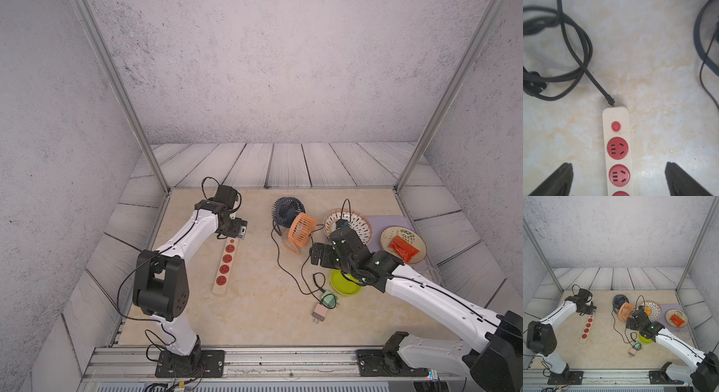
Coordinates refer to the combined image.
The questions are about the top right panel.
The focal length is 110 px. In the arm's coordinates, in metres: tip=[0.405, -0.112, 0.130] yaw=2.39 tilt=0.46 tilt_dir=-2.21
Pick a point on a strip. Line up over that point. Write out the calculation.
Strip: at (617, 153)
Where the gripper would land: (618, 134)
Error right in the image ≈ -0.002 m
Error up in the image ≈ -0.028 m
Image right, in the arm's axes = (cos(yaw), sin(yaw)) = (cos(2.39), sin(2.39)) = (-0.731, 0.683)
Image up, in the arm's axes = (-sin(yaw), cos(yaw)) = (-0.683, -0.731)
Move = error right · image right + error up · image up = -0.002 · (-0.731, 0.683) + (-0.028) · (-0.683, -0.731) = (0.021, 0.019) m
Goal = tip + move = (0.405, -0.112) + (0.021, 0.019) = (0.426, -0.093) m
Distance to move = √(0.021² + 0.019²) = 0.028 m
Already lined up (within 0.02 m)? 0.028 ≥ 0.02, so no
